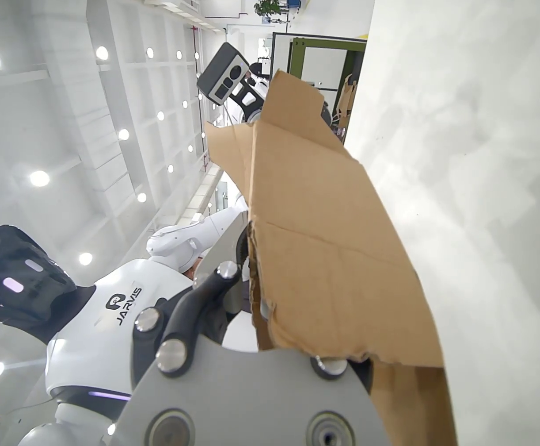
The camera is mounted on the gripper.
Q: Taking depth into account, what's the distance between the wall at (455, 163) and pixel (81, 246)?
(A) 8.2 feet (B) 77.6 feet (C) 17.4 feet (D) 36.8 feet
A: C
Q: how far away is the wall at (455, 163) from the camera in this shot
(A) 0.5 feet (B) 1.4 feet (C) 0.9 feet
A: C
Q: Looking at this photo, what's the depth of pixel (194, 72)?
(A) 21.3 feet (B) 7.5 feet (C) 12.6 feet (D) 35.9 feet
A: A
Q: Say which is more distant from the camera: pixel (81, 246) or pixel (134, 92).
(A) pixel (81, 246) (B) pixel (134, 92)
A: B
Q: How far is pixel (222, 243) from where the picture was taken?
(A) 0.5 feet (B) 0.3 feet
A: B
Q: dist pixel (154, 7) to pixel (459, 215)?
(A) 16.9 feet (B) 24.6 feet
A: B
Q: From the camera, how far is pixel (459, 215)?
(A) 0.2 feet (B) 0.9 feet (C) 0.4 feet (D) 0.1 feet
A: B
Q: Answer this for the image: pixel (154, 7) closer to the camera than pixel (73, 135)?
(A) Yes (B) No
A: B
